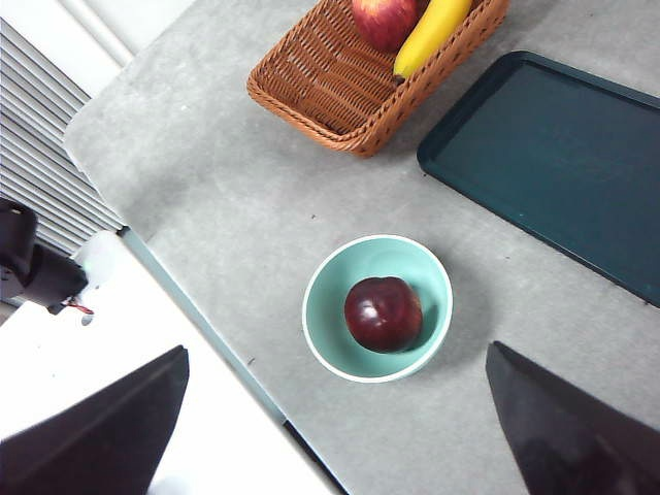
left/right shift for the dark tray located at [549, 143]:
0.19m to the right
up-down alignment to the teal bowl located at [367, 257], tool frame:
0.08m down
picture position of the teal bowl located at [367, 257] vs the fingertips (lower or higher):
higher
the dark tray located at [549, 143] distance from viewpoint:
0.42m
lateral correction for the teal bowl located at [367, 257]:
right
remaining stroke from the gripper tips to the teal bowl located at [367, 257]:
0.27m
